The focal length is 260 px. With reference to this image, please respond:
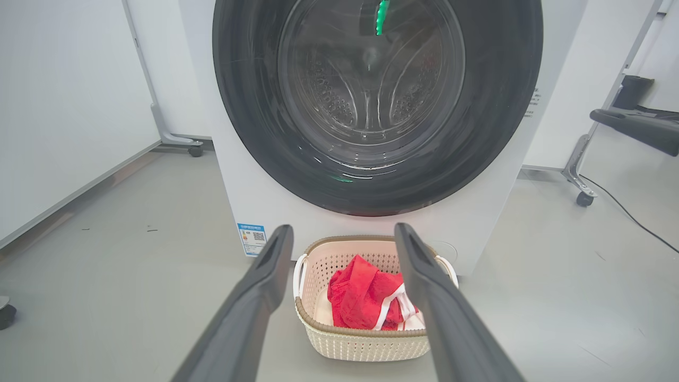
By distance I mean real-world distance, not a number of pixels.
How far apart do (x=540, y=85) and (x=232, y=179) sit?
584mm

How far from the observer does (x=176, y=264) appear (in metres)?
0.613

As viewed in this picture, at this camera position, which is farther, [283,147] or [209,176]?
[209,176]

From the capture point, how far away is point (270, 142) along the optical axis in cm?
46.9

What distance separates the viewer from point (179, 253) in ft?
2.098

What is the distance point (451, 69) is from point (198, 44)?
0.411m

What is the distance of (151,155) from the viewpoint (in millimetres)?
1034

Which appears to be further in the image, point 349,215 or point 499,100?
point 349,215

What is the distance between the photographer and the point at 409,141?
0.483 m

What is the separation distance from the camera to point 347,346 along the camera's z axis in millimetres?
451

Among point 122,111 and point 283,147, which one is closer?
point 283,147

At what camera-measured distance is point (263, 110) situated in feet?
1.462

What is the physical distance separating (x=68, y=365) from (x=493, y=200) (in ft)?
2.707

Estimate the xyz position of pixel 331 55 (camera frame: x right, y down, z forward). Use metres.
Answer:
(-0.016, -0.254, 0.438)

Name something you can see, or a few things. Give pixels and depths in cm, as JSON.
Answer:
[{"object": "small blue label", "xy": [251, 239], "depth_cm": 65.0}, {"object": "washing machine door", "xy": [504, 106], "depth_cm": 38.5}]

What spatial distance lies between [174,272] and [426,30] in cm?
69.8

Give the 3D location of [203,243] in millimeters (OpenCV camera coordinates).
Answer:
(-359, 102, 678)

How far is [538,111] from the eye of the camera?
0.419 m
